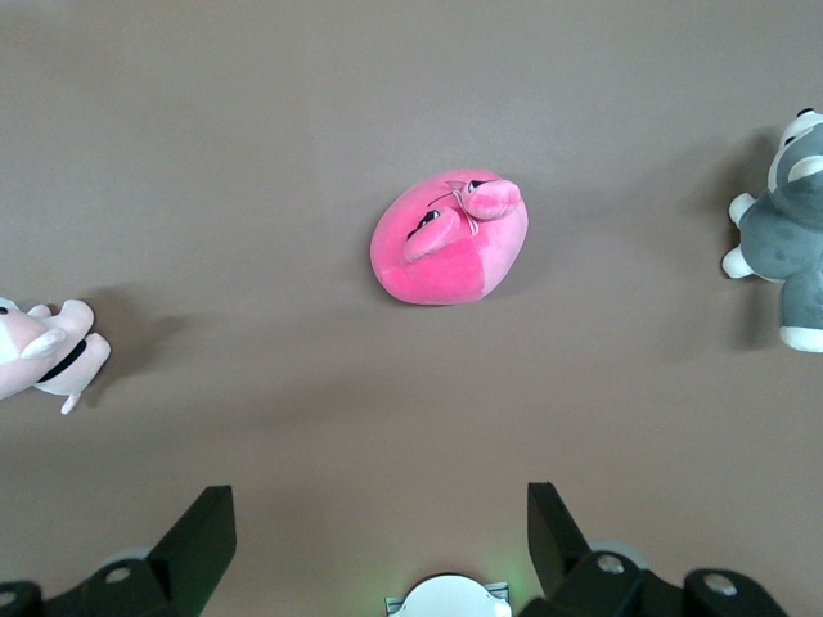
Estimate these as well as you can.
### I need the width of the pink toy near x=446, y=241. Reply in plain English.
The true width of the pink toy near x=446, y=241 is 17.3 cm.

### How far off is the pink toy near x=446, y=241 from whoever took this picture? Reply in plain English.
From the viewpoint of this photo, the pink toy near x=446, y=241 is 49.3 cm away.

